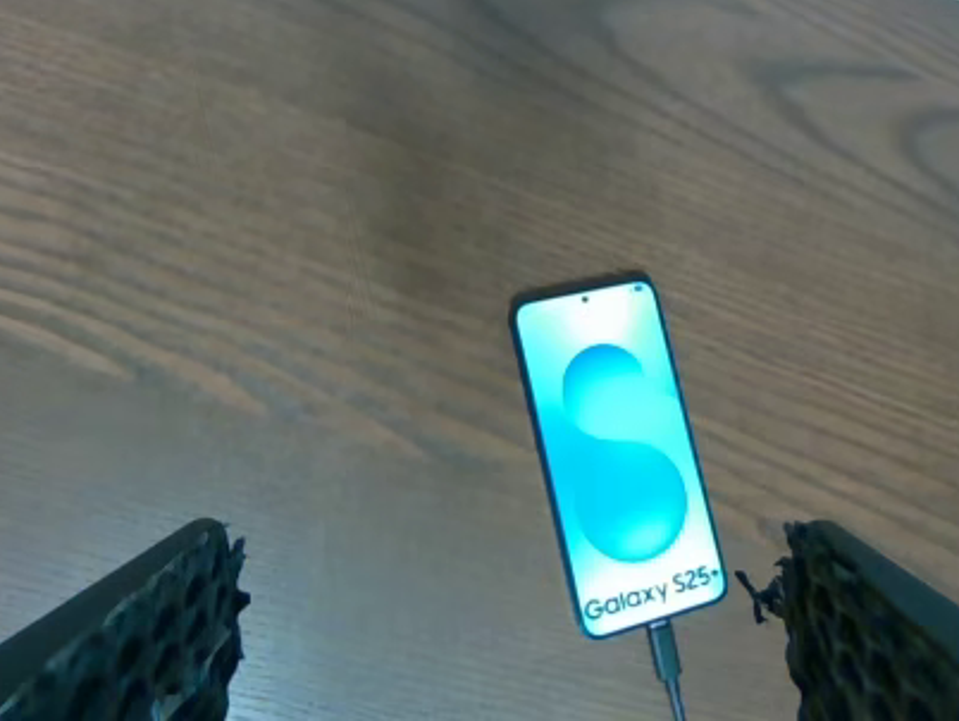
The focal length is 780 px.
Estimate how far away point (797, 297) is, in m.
0.412
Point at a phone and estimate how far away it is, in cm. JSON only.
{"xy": [638, 543], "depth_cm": 35.7}
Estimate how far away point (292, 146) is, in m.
0.365
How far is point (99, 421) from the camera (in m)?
0.324
